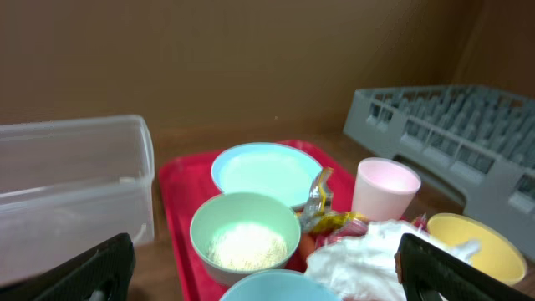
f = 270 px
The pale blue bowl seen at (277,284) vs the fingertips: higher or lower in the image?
Lower.
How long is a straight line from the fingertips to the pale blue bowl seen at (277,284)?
18 cm.
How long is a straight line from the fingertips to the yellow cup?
27 cm.
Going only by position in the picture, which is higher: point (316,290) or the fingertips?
The fingertips.
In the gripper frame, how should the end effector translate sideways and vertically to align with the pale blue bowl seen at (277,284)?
1 cm to the right, then 15 cm down.
